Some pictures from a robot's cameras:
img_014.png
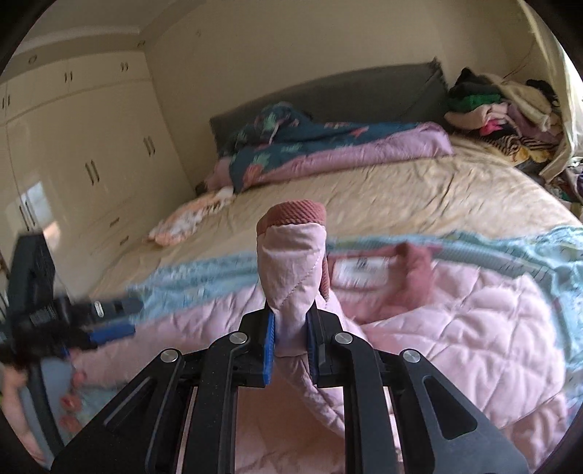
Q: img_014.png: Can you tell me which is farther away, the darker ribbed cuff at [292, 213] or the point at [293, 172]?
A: point at [293, 172]
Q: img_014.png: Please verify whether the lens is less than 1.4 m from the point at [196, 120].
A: no
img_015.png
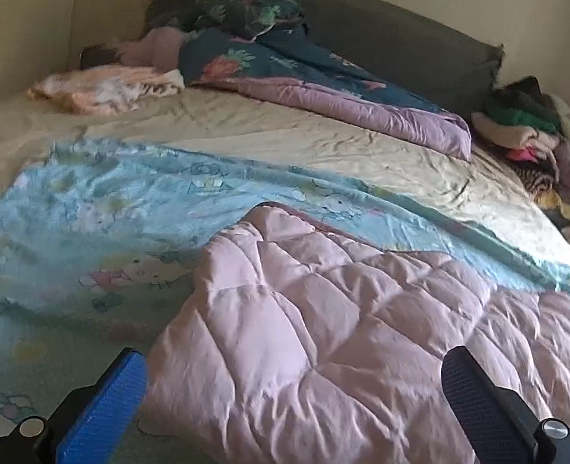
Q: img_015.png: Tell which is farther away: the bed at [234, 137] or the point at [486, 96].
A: point at [486, 96]
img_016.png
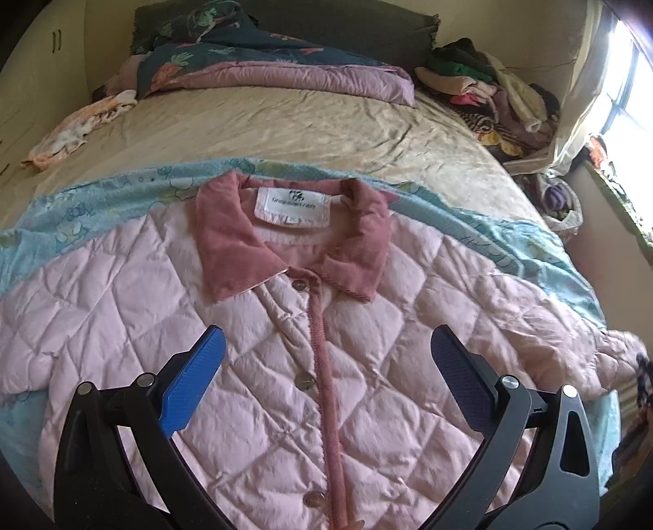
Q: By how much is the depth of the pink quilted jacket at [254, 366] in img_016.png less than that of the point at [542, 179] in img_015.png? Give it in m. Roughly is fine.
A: 1.3
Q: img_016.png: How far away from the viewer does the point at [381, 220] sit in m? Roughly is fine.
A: 0.3
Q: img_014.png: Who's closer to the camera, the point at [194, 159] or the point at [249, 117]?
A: point at [249, 117]
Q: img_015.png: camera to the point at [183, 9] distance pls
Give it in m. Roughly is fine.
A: 1.5
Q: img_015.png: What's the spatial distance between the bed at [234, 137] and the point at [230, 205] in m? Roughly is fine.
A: 0.4
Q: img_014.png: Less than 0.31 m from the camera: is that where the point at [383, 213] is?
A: no
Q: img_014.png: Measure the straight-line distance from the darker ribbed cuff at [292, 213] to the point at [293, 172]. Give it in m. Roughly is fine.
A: 1.0
